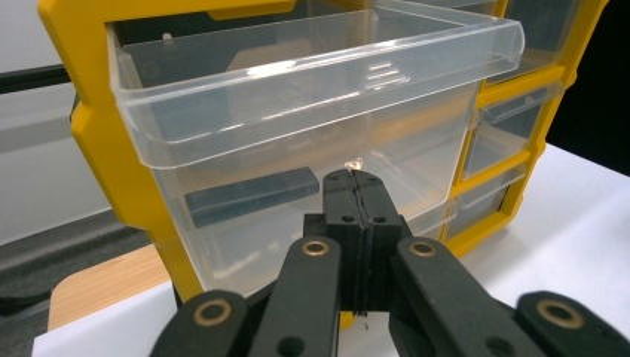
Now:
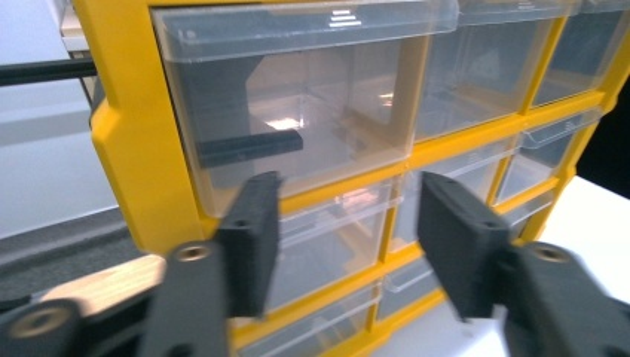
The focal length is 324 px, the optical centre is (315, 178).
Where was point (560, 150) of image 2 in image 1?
[530, 124]
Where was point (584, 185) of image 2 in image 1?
[569, 157]
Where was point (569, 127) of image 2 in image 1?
[528, 101]
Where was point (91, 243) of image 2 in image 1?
[103, 239]
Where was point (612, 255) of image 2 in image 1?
[590, 222]
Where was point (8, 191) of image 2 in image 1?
[21, 193]
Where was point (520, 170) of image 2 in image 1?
[487, 144]
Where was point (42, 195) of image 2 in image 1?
[53, 196]
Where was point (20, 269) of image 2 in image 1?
[38, 267]
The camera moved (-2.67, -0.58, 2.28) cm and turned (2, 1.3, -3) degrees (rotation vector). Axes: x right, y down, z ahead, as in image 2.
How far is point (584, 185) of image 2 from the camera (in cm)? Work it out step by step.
Same point in image 1: (569, 157)
Lens distortion: small
Corrected for the turn = (569, 157) rotated by (-2, -1.3, 3) degrees = (558, 181)
Disparity in x = 558 - 584 = -26 px
Pixels from centre = 558 - 315 = 243 px
Depth = (focal length · move right - pixels from centre · move ahead) / disparity = (324 · (-2.67) - 243 · 2.28) / (-26) = (-865.08 - 554.04) / (-26) = -1419.12 / (-26) = 54.6 cm
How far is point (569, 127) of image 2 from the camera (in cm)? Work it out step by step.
Same point in image 1: (528, 101)
Lens distortion: small
Corrected for the turn = (528, 101) rotated by (-2, -1.3, 3) degrees = (520, 125)
Disparity in x = 520 - 569 = -49 px
Pixels from centre = 520 - 315 = 205 px
Depth = (focal length · move right - pixels from centre · move ahead) / disparity = (324 · (-2.67) - 205 · 2.28) / (-49) = (-865.08 - 467.4) / (-49) = -1332.48 / (-49) = 27.2 cm
